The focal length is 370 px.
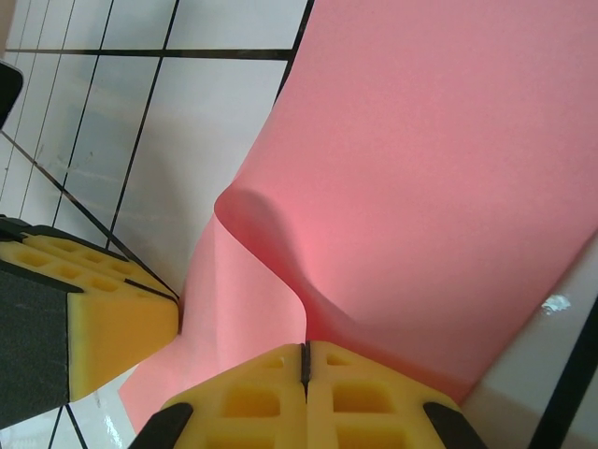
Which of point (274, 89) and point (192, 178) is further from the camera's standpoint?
point (192, 178)

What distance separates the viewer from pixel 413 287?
0.279 ft

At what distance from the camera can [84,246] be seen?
155mm

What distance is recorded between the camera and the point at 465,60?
8.4cm

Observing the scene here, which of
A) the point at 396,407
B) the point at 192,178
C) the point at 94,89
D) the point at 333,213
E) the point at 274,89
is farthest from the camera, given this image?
the point at 94,89

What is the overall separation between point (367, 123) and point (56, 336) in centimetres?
11.1

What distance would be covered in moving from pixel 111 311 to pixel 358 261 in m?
0.08

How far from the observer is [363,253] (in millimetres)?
95

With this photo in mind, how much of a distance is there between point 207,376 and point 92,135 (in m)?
0.19

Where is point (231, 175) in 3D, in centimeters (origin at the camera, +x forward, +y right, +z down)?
(13.7, -2.5, -2.0)

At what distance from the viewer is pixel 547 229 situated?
69 millimetres

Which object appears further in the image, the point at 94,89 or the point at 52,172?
the point at 52,172

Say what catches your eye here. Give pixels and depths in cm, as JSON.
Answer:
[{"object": "sheet", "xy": [449, 168], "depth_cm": 8.3}]

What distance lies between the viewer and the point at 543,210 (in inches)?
2.76

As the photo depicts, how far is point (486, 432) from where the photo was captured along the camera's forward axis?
0.236 feet

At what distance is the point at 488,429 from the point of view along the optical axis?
0.236 ft

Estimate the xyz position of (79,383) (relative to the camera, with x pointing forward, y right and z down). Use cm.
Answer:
(11.5, -6.9, 4.8)

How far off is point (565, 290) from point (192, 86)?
6.16 inches
